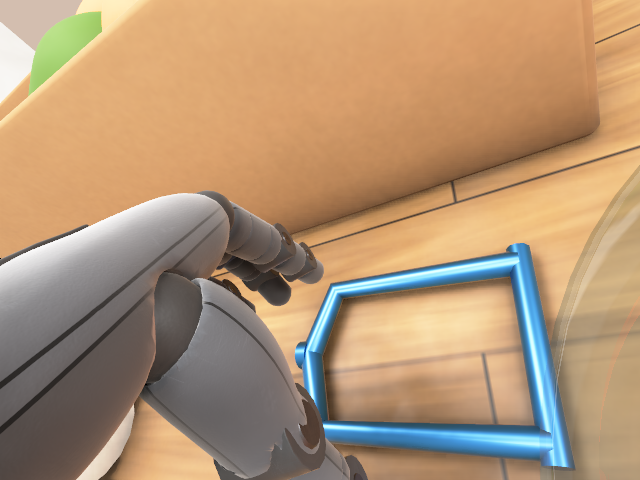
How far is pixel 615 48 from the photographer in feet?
0.97

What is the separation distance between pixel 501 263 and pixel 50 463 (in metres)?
0.23

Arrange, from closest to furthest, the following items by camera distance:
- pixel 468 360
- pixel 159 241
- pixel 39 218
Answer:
pixel 159 241 → pixel 468 360 → pixel 39 218

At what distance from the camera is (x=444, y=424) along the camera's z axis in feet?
0.67

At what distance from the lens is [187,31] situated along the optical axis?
0.23 meters

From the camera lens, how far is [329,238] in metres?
0.35

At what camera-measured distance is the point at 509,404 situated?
0.21 metres

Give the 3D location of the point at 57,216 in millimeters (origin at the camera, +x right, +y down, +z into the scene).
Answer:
(-264, -24, 387)

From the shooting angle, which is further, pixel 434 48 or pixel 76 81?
pixel 76 81

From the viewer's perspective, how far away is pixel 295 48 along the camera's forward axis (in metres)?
0.23

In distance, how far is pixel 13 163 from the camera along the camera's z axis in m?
0.33

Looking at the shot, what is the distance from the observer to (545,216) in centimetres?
25.3

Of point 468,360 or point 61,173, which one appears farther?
point 61,173

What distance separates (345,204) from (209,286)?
0.26 meters

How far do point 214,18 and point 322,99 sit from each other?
0.261ft

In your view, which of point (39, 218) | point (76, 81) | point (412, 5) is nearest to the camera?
point (412, 5)

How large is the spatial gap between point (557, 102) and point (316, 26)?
0.526ft

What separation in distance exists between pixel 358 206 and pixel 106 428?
292mm

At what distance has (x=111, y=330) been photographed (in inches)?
2.55

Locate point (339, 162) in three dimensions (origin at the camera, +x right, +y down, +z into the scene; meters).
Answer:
(0.015, -0.061, 0.301)

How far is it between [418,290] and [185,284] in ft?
0.70

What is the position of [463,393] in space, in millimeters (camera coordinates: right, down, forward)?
(82, 88, 221)

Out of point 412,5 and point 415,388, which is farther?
point 415,388
